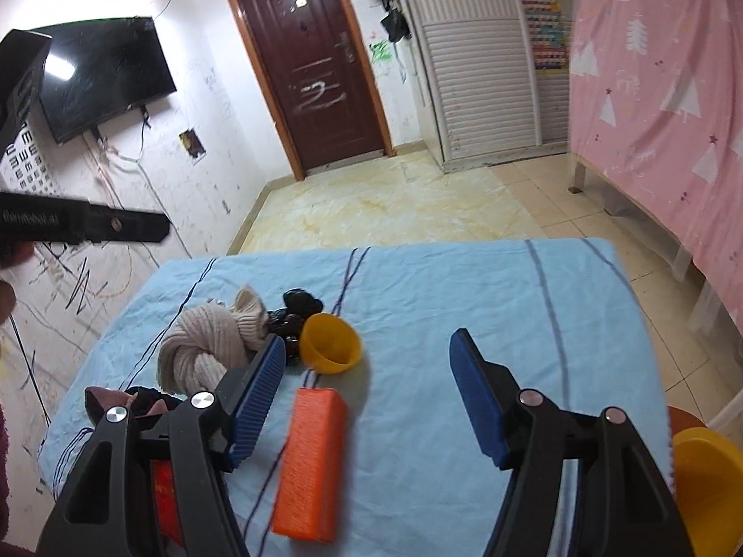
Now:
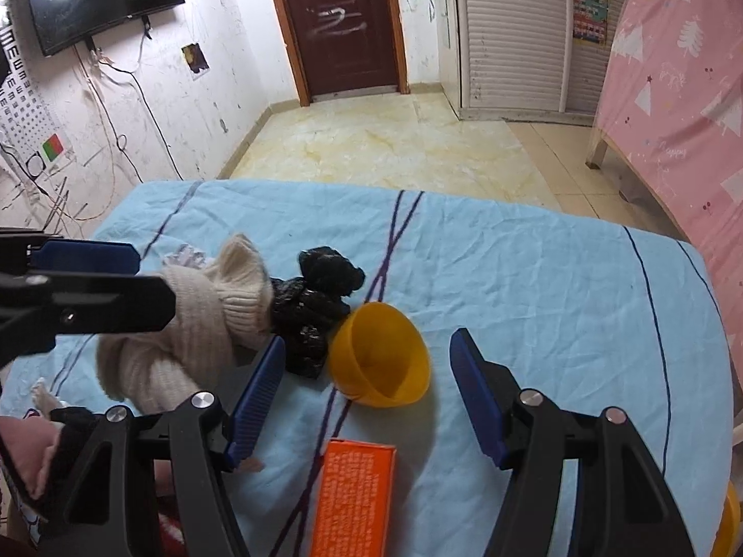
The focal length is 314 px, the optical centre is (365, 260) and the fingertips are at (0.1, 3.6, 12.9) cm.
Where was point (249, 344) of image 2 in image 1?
[254, 347]
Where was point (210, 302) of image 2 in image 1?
[229, 320]
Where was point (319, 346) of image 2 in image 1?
[296, 345]
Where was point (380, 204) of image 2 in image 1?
[340, 260]
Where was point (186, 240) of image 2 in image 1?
[210, 298]
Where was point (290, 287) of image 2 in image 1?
[278, 313]
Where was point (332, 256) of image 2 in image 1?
[301, 293]
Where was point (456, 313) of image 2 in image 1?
[384, 320]
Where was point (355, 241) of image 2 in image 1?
[323, 286]
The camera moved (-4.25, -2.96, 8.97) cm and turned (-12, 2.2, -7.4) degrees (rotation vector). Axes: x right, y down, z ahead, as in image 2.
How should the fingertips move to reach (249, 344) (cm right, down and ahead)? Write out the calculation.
In image 1: (254, 347)
Lens distortion: small
Corrected for the turn = (254, 347) rotated by (12, -2.2, 7.4) degrees = (238, 265)
Shift in y = 265 − 344 = -79 px
Pixels from centre = 265 − 260 = 5 px
Depth = (focal length × move down − pixels from centre × move ahead) / shift = (314 × (-2.96) − 5 × 8.97) / (-79) = (-929.44 − 44.85) / (-79) = -974.29 / (-79) = 12.3 cm
Right of the camera ≈ -4.9 cm
Down from the camera ≈ 3.6 cm
From the fingertips = (right, down, depth) − fingertips = (-4.9, 3.6, 12.3) − (0.1, 3.6, 12.9) = (-5.0, 0.0, -0.6) cm
Between the fingers? no
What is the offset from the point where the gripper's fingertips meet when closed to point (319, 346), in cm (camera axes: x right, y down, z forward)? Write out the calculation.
In image 1: (296, 345)
Lens distortion: small
Corrected for the turn = (296, 345) rotated by (12, -2.2, 7.4) degrees = (280, 268)
Shift in y = 268 − 346 = -78 px
Pixels from centre = 268 − 260 = 8 px
Depth = (focal length × move down − pixels from centre × move ahead) / shift = (314 × (-2.96) − 8 × 8.97) / (-78) = (-929.44 − 71.76) / (-78) = -1001.2 / (-78) = 12.8 cm
Right of the camera ≈ -1.9 cm
Down from the camera ≈ 3.7 cm
From the fingertips = (right, down, depth) − fingertips = (-1.9, 3.7, 12.8) − (0.1, 3.6, 12.9) = (-2.0, 0.1, -0.1) cm
Between the fingers? maybe
